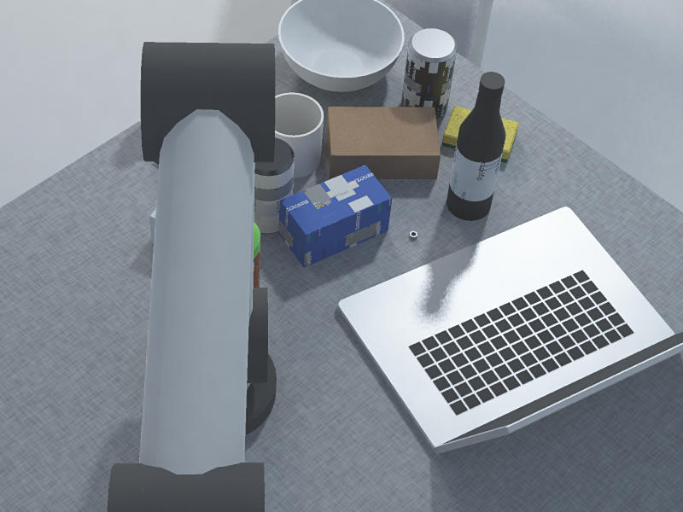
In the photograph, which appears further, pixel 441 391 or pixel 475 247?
pixel 475 247

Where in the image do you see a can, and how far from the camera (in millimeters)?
(429,70), 1917 millimeters

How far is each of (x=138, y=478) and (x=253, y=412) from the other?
56.1cm

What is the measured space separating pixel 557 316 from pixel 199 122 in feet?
2.29

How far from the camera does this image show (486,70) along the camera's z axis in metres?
3.02

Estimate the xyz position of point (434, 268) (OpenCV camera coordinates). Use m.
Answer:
(0.119, 0.016, 1.822)

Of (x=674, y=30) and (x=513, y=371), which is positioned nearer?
(x=513, y=371)

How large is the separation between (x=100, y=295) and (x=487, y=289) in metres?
0.49

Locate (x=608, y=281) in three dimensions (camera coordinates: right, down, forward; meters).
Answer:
(0.342, 0.032, 1.825)

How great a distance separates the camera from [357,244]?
1.85 m

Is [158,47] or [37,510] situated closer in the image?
[158,47]

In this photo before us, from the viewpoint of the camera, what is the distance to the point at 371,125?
6.311 ft

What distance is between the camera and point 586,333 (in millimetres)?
1772

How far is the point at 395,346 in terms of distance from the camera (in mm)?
1743

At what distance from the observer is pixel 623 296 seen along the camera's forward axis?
1811 mm

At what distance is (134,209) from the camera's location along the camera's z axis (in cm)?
187.0

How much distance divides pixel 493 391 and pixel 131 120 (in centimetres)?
137.7

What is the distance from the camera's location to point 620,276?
1.83 metres
